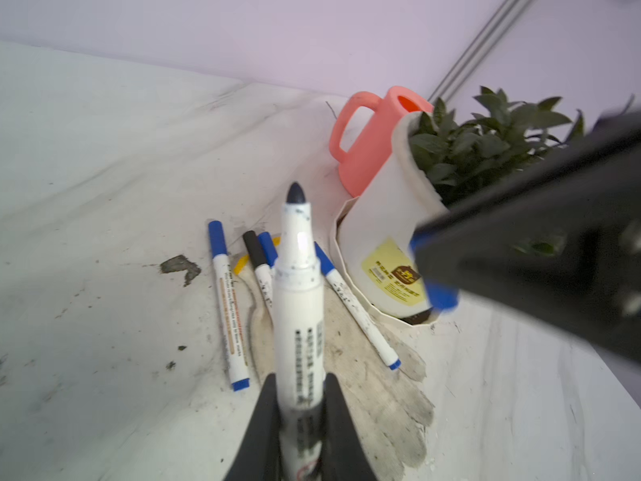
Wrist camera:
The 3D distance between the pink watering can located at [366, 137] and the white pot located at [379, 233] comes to 15.7 centimeters.
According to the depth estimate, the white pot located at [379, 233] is 24.3 centimeters from the camera.
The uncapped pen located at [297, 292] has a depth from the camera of 6.5 centimeters.
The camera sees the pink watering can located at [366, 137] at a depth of 34.8 centimeters.
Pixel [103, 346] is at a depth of 17.6 centimeters.
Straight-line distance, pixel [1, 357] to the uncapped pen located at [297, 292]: 21.2 centimeters.
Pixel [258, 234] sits 28.0 centimeters from the camera.
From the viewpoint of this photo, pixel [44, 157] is 21.6 centimeters away.
